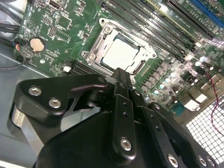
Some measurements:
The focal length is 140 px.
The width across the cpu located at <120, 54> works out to 4 cm.
